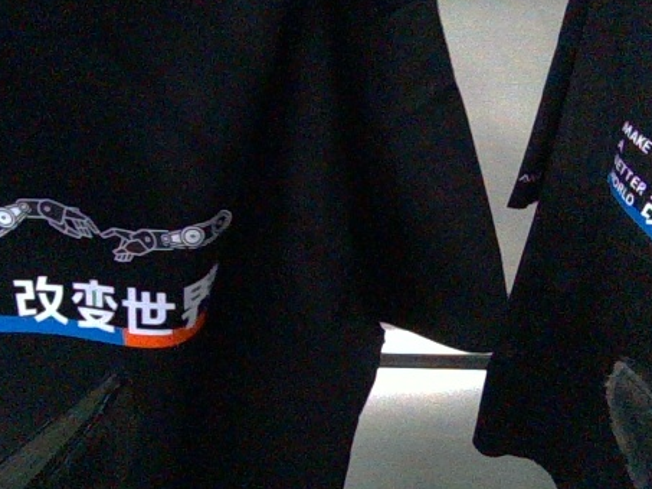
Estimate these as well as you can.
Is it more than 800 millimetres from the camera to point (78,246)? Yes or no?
no
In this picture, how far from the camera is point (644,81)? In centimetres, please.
Approximately 55.2 centimetres.
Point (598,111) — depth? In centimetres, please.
About 62.5 centimetres from the camera.
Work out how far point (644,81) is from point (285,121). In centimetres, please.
Best guess: 42.9 centimetres.
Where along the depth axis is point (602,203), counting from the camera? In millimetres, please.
Roughly 642 millimetres from the viewpoint.
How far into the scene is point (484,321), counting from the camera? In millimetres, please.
Around 331 millimetres.
